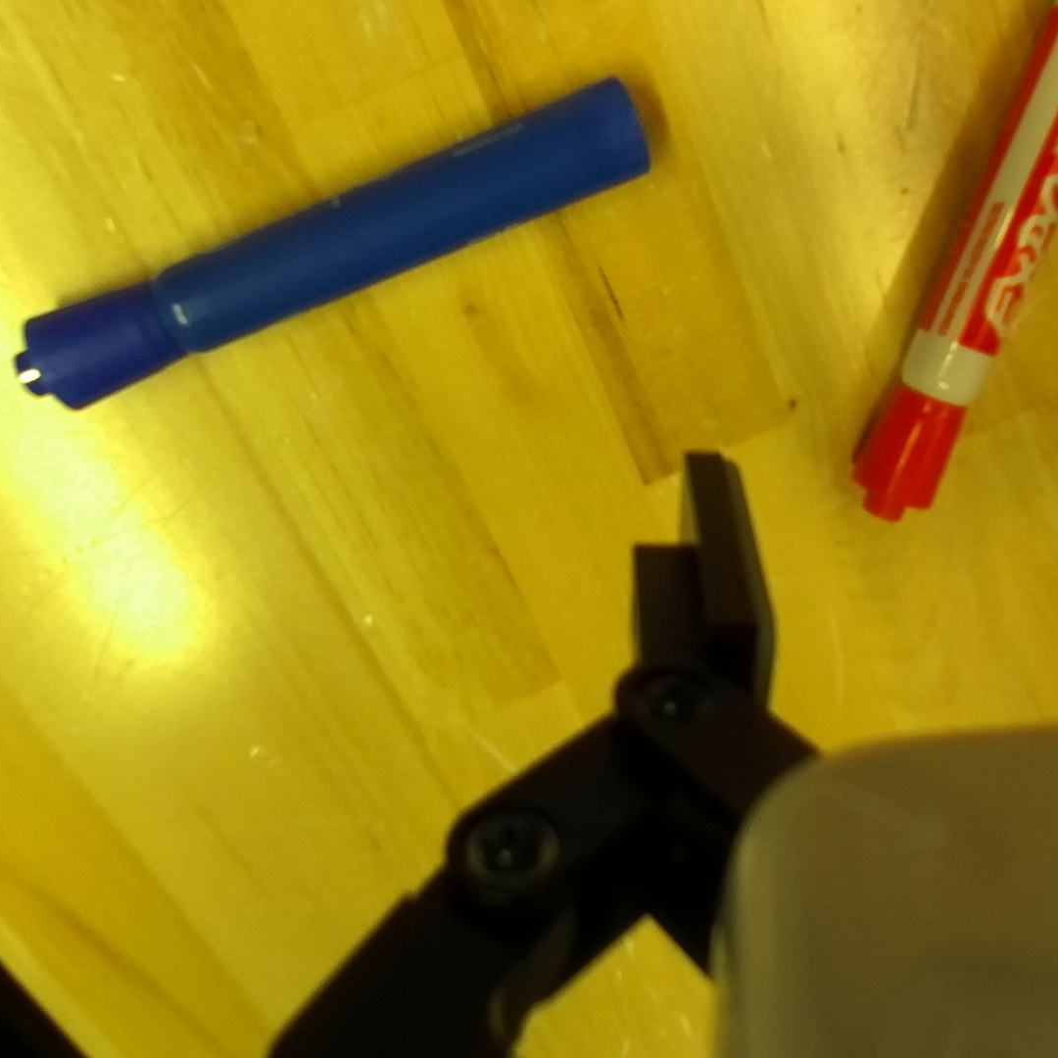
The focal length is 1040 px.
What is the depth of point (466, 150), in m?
0.183
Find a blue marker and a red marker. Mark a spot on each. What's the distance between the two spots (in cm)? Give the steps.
Blue marker: at (391, 234), depth ≈ 18.4 cm
Red marker: at (1022, 224), depth ≈ 20.4 cm
Difference across the image ≈ 12.0 cm
Depth difference = 20.4 - 18.4 = 2.0 cm
Distance = sqrt(difference across the image^2 + depth difference^2) = sqrt(12.0^2 + 2.0^2) = 12.2 cm
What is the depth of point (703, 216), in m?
0.209
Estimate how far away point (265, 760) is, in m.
0.237
